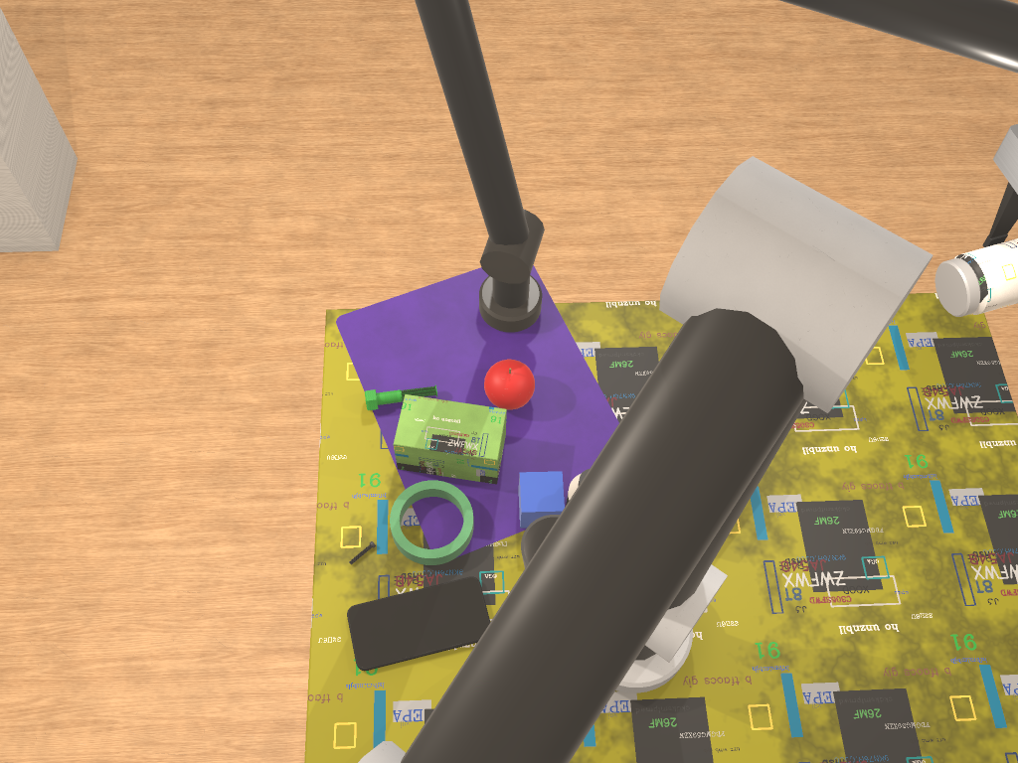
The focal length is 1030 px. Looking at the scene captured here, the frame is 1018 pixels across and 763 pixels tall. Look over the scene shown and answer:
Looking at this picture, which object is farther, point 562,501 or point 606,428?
point 606,428

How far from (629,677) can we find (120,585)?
1.34 meters

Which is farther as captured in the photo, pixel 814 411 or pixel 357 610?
pixel 814 411

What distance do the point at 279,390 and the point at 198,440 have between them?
0.21 m

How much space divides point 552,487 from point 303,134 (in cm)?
177.4

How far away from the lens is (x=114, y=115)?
270.8 cm

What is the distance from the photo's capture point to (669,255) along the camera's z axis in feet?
8.28

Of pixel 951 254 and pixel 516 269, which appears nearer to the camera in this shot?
pixel 516 269

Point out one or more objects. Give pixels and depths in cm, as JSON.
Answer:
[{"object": "bolt", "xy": [395, 396], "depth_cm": 129.4}]

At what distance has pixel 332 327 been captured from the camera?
1.36 m

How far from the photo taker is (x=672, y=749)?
3.648 feet

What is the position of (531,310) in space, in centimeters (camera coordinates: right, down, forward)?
(2.9, -9.3, 134.3)

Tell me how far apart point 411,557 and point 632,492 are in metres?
0.70

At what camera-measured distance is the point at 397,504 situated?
3.997ft

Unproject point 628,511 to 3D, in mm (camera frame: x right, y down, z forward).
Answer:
(63, 69, 543)

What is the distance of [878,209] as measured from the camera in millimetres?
2608

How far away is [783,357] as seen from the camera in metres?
0.54

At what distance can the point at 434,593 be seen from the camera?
1.18 metres
